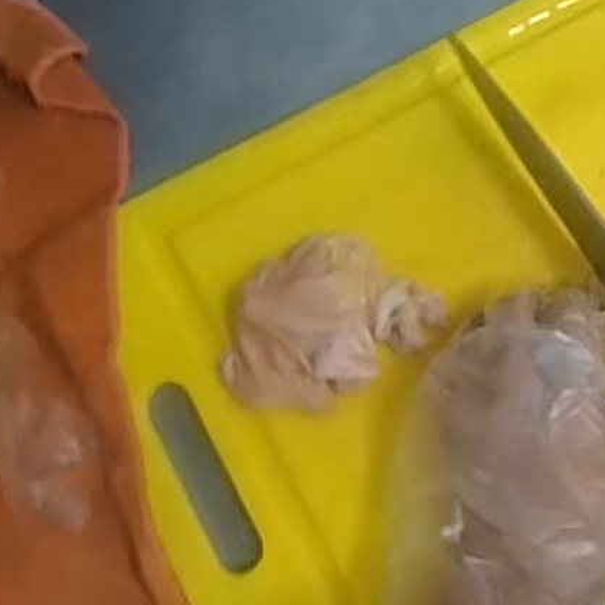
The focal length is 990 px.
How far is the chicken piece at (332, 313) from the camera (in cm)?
41.9
